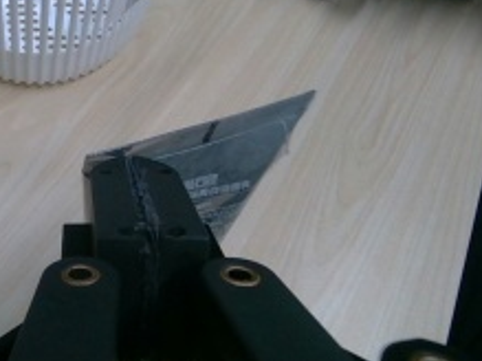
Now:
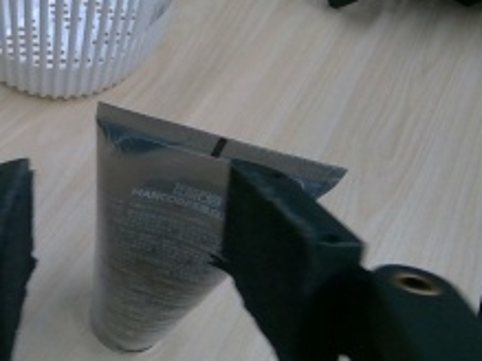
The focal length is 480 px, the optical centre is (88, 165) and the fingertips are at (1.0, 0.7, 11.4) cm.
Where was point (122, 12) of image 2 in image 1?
out of view
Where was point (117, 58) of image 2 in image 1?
[93, 43]
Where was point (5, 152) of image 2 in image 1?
out of view
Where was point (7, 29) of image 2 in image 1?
out of view
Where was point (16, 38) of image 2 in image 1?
out of view
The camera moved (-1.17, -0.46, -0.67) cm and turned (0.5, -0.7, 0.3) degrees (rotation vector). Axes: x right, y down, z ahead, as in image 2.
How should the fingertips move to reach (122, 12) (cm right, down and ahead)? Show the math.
In image 1: out of view, so can't triangulate
Depth by eye ≈ 25.8 cm
Right of the camera = (x - centre x) * depth / focal length = (122 - 88) * 25.8 / 480 = 1.8 cm
Down from the camera = (y - centre y) * depth / focal length = (12 - 165) * 25.8 / 480 = -8.2 cm
Offset = (right, down, depth) - fingertips = (1.8, -8.2, 25.8) - (1.0, 0.7, 11.4) = (0.8, -8.9, 14.4) cm
Between the fingers? no
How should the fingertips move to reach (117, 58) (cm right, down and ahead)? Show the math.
In image 1: (93, 43)
Lens distortion: small
With the camera's turn undone = (93, 43) rotated by (-0.5, 0.7, -0.3) degrees = (98, 47)
Disparity in x = 98 - 117 = -19 px
Pixels from centre = 98 - 88 = 10 px
Depth = (focal length * move right - pixels from centre * move ahead) / disparity = (480 * (-1.17) - 10 * (-0.67)) / (-19) = (-561.6 - (-6.7)) / (-19) = -554.9 / (-19) = 29.2 cm
Right of the camera = (x - centre x) * depth / focal length = (117 - 88) * 29.2 / 480 = 1.8 cm
Down from the camera = (y - centre y) * depth / focal length = (58 - 165) * 29.2 / 480 = -6.5 cm
Offset = (right, down, depth) - fingertips = (1.8, -6.5, 29.2) - (1.0, 0.7, 11.4) = (0.8, -7.2, 17.8) cm
Between the fingers? no
